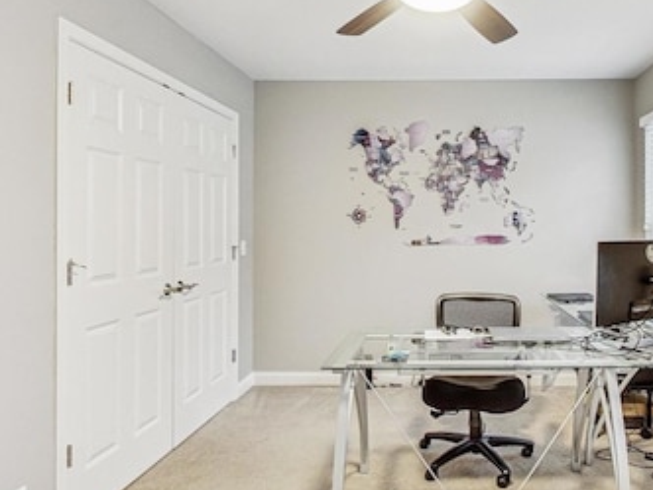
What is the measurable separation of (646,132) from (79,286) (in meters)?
3.74

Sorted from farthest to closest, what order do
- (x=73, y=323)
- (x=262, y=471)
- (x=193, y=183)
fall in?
(x=193, y=183) → (x=262, y=471) → (x=73, y=323)

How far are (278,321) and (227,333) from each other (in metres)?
0.55

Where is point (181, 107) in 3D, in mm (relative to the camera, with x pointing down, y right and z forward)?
(-820, -809, 3497)

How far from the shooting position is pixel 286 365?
4664 millimetres

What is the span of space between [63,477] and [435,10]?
96.0 inches

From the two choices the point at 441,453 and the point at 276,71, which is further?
the point at 276,71

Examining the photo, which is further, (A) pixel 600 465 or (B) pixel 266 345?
(B) pixel 266 345

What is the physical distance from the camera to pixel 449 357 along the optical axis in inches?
90.2

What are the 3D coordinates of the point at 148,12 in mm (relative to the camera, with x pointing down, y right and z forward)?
(-1232, -897, 3150)

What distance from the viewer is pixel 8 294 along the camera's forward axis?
7.44 ft

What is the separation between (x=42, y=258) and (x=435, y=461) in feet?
6.57

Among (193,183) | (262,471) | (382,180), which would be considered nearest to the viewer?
(262,471)

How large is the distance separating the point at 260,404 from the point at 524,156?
276 cm

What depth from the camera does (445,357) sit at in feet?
7.53

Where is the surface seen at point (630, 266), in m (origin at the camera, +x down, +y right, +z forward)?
(0.10, 1.40, 2.30)

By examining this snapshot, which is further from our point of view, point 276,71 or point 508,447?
point 276,71

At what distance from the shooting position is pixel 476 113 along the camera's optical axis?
13.9 ft

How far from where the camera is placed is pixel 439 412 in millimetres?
3044

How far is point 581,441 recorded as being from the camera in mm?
2702

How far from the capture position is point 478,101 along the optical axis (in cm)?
424

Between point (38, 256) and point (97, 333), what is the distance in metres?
0.53

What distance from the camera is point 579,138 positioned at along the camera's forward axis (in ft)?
13.5
